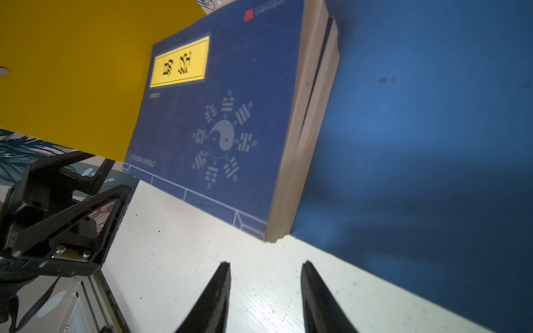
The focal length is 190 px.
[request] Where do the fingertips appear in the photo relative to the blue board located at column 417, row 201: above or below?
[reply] The fingertips appear below the blue board located at column 417, row 201 in the photo.
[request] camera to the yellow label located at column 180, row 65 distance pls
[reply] 16.2 centimetres, roughly.
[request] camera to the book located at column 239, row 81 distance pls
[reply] 11.7 centimetres, roughly.
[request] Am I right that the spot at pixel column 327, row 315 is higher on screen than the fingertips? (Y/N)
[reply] N.
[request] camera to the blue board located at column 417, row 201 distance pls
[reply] 9.6 centimetres, roughly.
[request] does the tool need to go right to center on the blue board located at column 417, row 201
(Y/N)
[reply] Y
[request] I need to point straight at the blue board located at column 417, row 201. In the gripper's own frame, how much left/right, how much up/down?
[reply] Aligning the claw with the blue board located at column 417, row 201 in gripper coordinates takes 7.9 centimetres right and 2.8 centimetres up.
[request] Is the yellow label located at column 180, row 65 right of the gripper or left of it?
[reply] The yellow label located at column 180, row 65? left.
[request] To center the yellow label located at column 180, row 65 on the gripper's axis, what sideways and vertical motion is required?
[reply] The gripper should go 7.2 centimetres left and 8.6 centimetres up.
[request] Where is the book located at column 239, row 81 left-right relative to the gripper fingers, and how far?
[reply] Close to 1.4 centimetres left.
